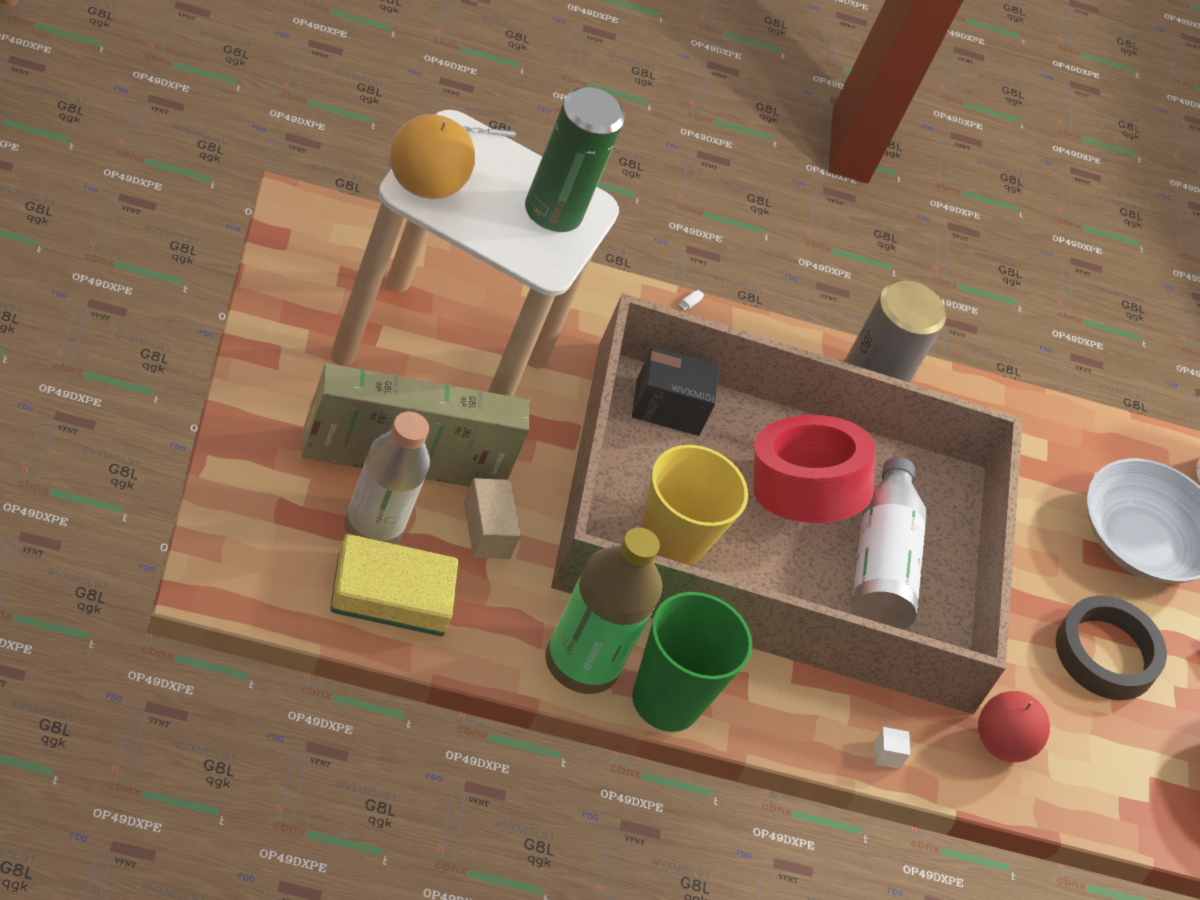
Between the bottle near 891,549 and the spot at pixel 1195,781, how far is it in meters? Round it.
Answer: 0.3 metres
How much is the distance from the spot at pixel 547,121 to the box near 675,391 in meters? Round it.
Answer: 1.5 metres
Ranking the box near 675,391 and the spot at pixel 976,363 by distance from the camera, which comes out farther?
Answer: the spot at pixel 976,363
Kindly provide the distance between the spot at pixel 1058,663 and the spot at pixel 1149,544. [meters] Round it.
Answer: 0.2 metres
